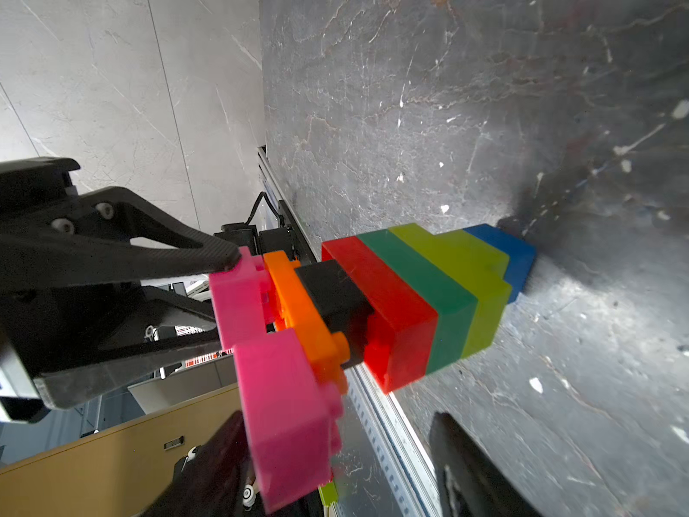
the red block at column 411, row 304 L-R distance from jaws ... 1.0 inches to the right
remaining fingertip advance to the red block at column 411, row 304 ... 1.4 inches
